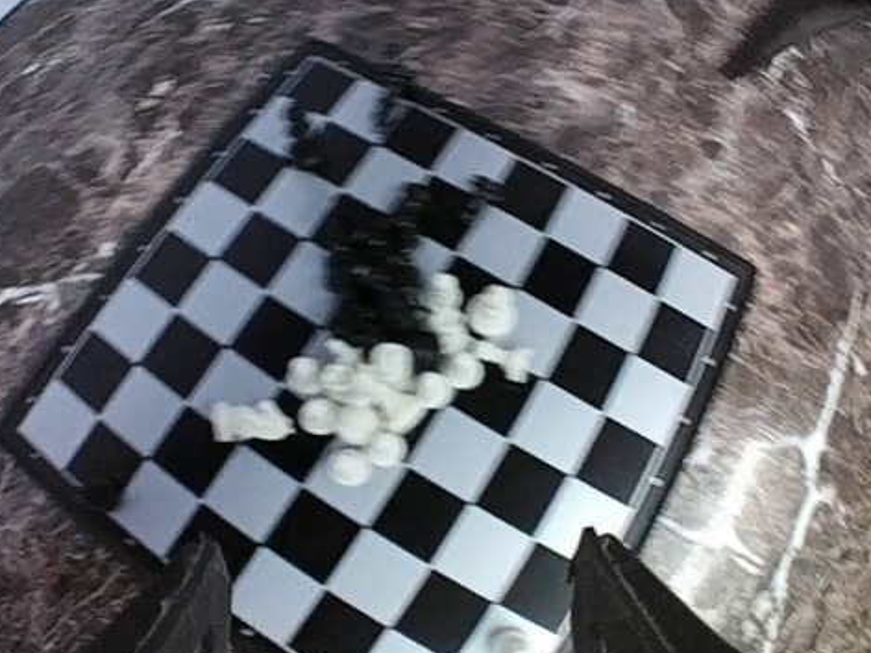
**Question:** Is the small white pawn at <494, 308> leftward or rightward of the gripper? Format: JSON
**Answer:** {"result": "right"}

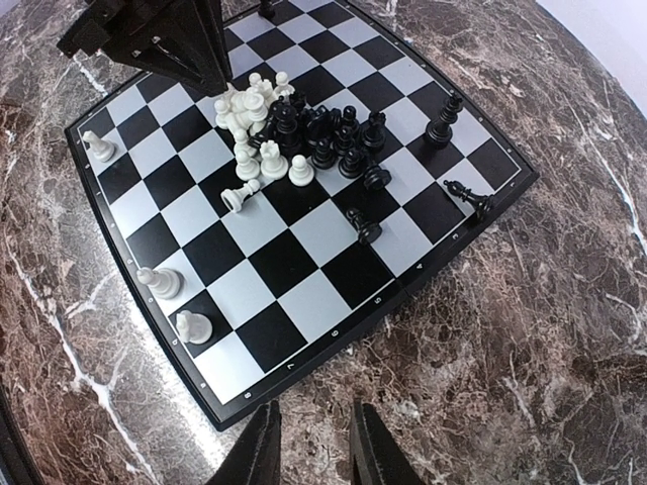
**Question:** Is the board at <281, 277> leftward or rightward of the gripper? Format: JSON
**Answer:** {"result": "left"}

